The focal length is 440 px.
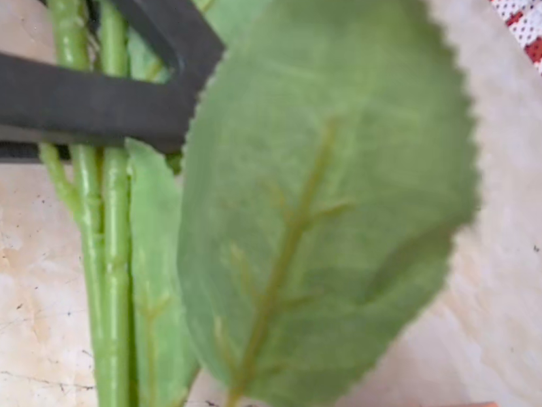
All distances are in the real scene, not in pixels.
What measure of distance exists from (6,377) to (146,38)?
0.547 feet

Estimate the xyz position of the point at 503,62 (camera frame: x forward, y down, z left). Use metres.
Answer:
(0.485, -0.120, -0.203)

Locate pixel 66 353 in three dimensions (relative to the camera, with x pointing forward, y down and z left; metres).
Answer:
(0.191, 0.067, 0.097)

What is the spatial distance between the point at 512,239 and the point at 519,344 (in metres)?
0.076

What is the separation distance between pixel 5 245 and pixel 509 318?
320mm

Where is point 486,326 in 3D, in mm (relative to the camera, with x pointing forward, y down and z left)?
(327, 74, -131)

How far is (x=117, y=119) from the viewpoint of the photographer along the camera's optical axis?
74 mm

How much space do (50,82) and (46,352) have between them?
0.536ft

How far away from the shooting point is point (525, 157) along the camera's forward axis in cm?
42.8

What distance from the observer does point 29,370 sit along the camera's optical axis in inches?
7.08

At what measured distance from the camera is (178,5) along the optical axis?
83 mm

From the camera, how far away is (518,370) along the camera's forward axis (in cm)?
32.2

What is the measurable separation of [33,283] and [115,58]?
6.12 inches

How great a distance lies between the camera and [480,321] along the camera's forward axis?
0.326 meters

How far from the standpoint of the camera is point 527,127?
17.66 inches

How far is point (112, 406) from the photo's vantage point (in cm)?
7.7

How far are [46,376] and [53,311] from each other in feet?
0.095

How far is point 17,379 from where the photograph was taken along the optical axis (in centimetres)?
17.6
